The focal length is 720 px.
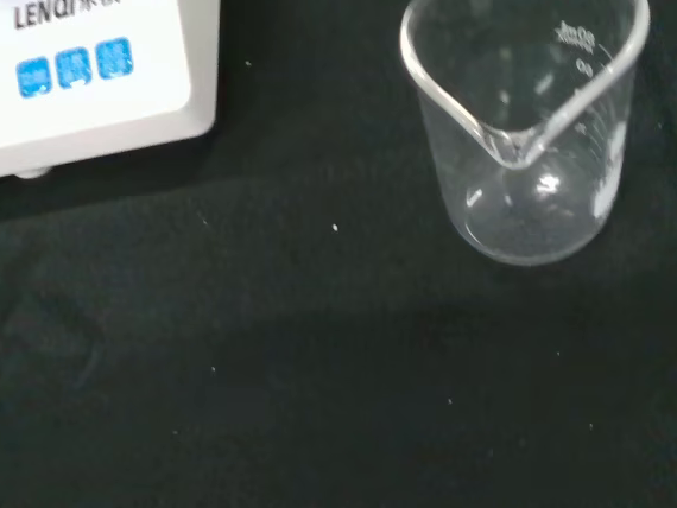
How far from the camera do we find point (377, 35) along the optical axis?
0.276 m

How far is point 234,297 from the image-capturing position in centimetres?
23.7

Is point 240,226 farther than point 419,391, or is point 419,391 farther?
point 240,226

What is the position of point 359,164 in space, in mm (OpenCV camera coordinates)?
(7, -31, 250)

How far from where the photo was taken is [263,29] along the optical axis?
0.293m

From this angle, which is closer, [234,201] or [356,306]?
[356,306]

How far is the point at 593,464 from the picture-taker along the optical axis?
18.7cm

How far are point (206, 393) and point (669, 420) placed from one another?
13.1 cm

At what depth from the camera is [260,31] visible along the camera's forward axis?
29.3cm

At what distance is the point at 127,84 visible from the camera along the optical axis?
10.20 inches

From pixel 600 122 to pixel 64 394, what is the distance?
0.180 m

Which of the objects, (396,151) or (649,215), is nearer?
(649,215)

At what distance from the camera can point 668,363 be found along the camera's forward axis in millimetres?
194

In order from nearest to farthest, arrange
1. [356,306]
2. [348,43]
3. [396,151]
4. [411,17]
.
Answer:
[411,17], [356,306], [396,151], [348,43]

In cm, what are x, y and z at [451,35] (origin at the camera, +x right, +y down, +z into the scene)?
(2.9, -5.5, 18.3)

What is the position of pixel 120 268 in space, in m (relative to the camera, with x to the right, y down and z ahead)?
(-0.076, 0.005, 0.254)

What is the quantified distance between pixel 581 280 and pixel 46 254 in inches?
7.25

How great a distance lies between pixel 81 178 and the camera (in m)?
0.280

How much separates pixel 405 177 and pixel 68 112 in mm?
124

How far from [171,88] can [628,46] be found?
0.159m

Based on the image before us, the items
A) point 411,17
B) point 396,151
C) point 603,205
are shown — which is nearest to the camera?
point 411,17

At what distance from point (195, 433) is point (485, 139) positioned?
12.5 cm

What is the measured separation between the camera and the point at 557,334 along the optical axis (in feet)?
0.674
